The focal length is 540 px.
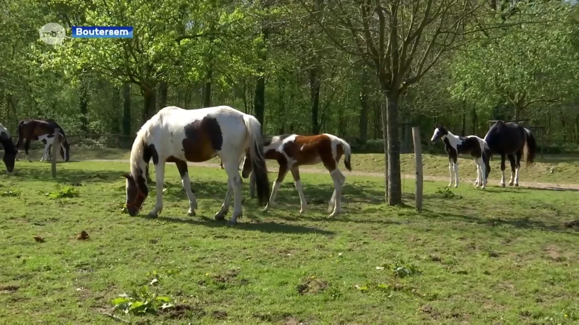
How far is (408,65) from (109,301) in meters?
8.55

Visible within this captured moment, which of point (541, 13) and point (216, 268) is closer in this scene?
point (216, 268)

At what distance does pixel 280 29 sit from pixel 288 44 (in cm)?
49

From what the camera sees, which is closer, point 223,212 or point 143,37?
point 223,212

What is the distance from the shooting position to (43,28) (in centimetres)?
2141

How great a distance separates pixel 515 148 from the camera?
18.3 metres

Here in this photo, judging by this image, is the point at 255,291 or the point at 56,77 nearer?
the point at 255,291

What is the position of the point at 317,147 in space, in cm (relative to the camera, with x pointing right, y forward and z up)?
(55, 1085, 31)

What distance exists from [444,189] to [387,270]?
32.6 feet

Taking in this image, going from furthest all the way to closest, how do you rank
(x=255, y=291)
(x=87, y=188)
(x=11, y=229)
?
(x=87, y=188) > (x=11, y=229) > (x=255, y=291)

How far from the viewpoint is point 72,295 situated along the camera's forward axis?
525 centimetres

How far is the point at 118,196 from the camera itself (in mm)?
12539

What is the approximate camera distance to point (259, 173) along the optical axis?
9.59 metres

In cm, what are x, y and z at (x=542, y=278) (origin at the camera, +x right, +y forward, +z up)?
(285, 611, -131)

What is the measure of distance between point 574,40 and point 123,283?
3112cm

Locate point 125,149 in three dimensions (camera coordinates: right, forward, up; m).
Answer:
(-10.46, 34.75, 0.84)

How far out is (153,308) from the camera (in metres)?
4.87

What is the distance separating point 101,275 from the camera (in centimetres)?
595

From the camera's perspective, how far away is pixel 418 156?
11.0 meters

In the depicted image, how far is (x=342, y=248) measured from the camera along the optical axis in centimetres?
750

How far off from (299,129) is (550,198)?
1304 inches

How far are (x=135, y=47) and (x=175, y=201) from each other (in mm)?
5750

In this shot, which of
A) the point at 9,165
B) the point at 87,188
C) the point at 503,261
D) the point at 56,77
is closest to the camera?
the point at 503,261
